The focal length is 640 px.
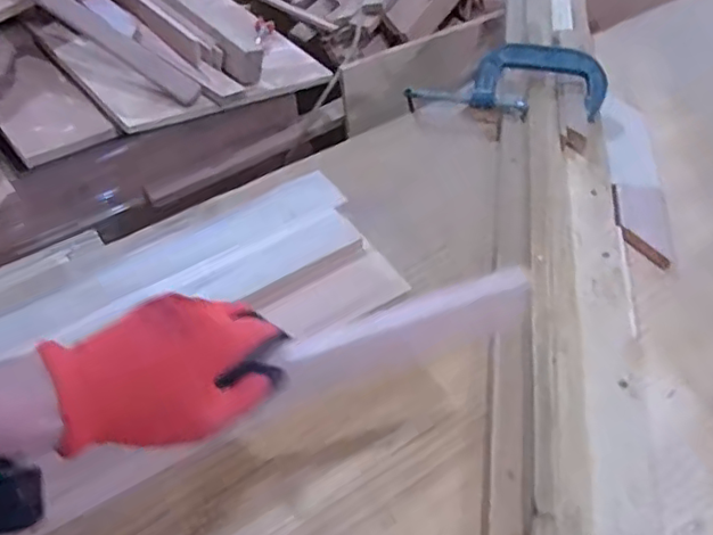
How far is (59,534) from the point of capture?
517 millimetres

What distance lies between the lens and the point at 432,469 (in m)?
0.556

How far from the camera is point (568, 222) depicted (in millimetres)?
725

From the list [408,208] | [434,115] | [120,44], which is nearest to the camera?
[408,208]

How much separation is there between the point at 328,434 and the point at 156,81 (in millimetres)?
760

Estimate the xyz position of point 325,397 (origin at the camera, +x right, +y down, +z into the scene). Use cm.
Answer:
(-2.9, 12.3, 60.1)

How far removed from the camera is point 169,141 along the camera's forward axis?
3.792 ft

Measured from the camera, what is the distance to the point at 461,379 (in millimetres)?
614

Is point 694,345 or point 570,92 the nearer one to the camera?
point 694,345

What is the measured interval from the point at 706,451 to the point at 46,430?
532mm

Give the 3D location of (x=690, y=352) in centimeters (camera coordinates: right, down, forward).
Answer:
(33.4, 8.5, 63.7)

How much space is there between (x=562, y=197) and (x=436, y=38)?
0.668 m

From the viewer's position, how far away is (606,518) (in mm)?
506

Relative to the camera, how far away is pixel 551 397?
554 mm

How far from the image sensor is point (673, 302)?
679mm

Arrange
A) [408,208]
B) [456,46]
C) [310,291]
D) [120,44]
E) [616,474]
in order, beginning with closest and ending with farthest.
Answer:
[616,474] < [310,291] < [408,208] < [120,44] < [456,46]

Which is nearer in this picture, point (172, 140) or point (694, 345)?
point (694, 345)

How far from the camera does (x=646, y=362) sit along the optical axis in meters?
0.617

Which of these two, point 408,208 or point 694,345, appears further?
point 408,208

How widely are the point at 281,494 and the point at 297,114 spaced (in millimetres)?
879

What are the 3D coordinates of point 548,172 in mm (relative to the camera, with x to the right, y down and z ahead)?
(233, -115, 774)

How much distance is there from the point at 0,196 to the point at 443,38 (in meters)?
0.873

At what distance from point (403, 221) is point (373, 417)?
28.1 cm
